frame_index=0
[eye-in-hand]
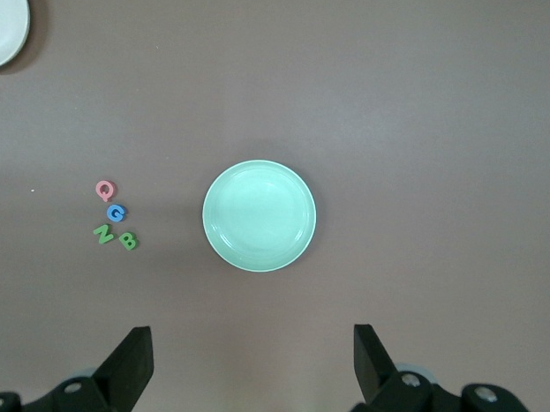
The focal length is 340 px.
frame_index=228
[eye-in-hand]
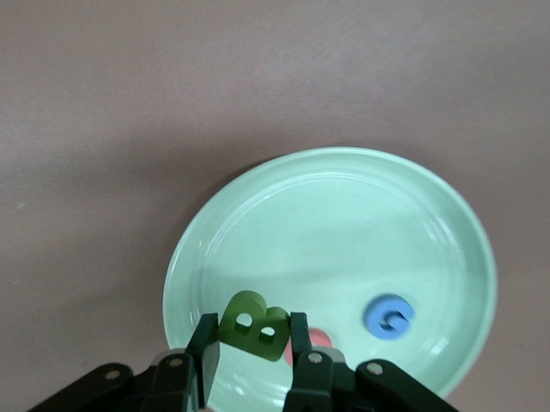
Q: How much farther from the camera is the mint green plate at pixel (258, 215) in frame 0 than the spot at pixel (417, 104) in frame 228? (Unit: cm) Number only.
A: 41.9
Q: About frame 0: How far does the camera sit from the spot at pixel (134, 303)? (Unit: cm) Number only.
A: 65.5
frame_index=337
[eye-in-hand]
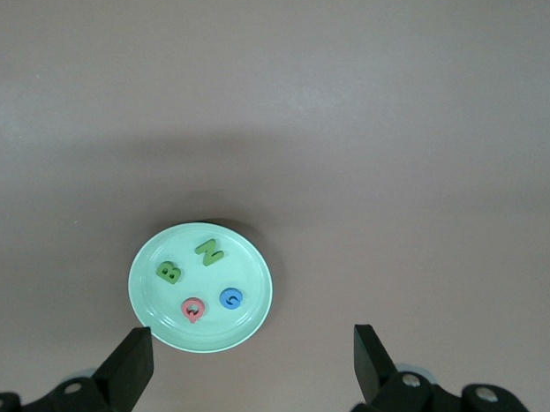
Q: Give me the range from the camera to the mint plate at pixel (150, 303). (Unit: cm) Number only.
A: 48.7
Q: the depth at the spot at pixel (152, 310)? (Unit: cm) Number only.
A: 48.8
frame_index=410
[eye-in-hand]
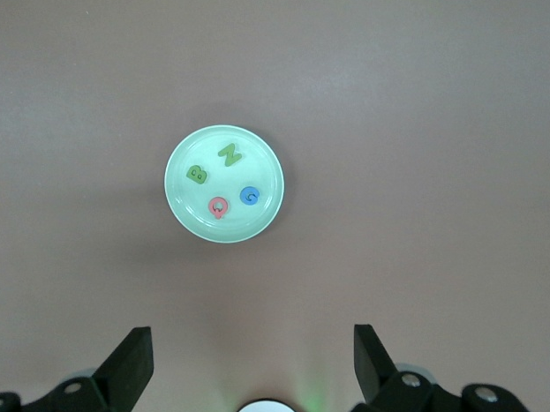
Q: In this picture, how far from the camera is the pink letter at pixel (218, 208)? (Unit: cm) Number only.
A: 59.3
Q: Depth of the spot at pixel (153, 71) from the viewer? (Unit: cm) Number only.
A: 55.1
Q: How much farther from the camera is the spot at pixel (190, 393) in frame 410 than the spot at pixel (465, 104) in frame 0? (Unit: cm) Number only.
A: 11.1
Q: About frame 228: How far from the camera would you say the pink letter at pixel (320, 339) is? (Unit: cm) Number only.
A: 22.6
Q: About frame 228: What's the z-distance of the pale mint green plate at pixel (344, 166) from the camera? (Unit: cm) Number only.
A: 19.3
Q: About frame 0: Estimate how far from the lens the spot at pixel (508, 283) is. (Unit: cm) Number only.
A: 61.2
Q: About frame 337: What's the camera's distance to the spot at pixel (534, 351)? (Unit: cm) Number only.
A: 53.2
